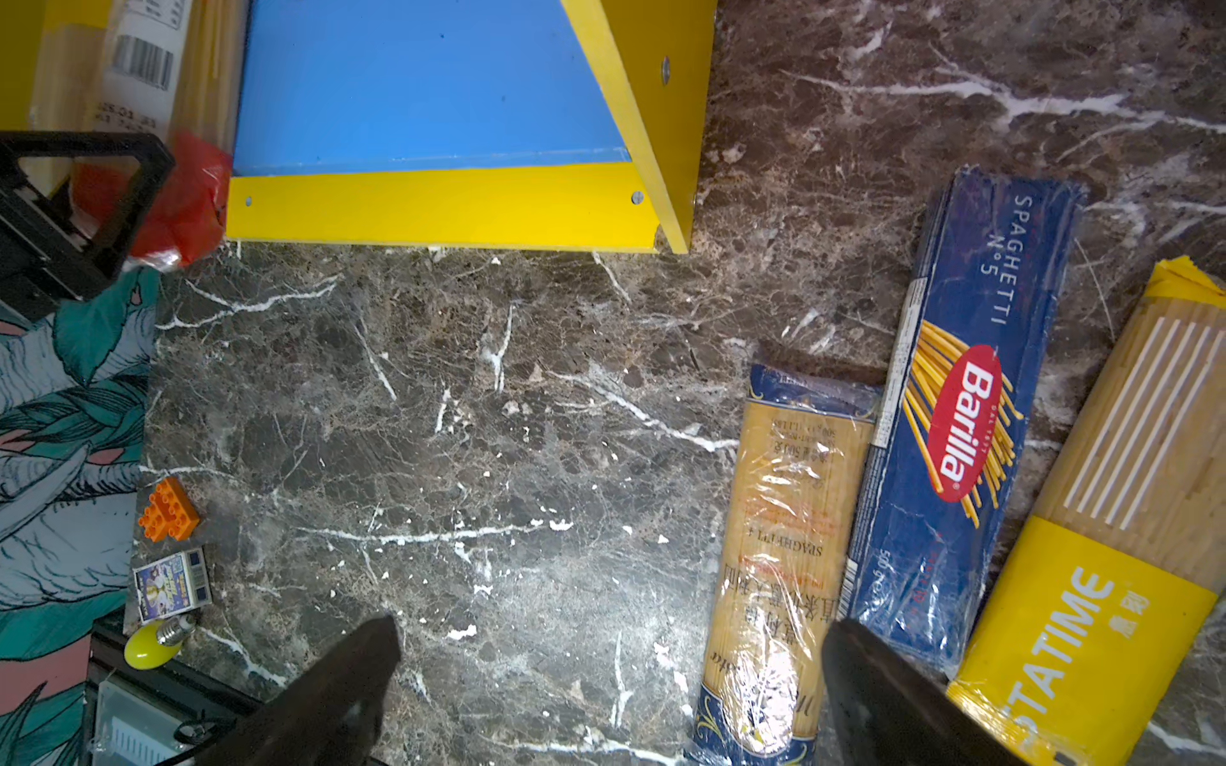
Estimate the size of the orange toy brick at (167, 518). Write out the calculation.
True size ~ 6.3 cm
Endpoints: (152, 492), (180, 540)
Apparent size = sqrt((180 - 152)**2 + (540 - 492)**2) = 56 px
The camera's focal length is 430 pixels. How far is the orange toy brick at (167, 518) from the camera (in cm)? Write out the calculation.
Distance = focal length * true size / apparent size = 430 * 6.3 / 56 = 48.4 cm
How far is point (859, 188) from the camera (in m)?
0.296
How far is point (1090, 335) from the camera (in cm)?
25.9
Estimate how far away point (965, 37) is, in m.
0.279
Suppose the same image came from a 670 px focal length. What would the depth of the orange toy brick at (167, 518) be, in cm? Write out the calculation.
Distance = focal length * true size / apparent size = 670 * 6.3 / 56 = 75.4 cm
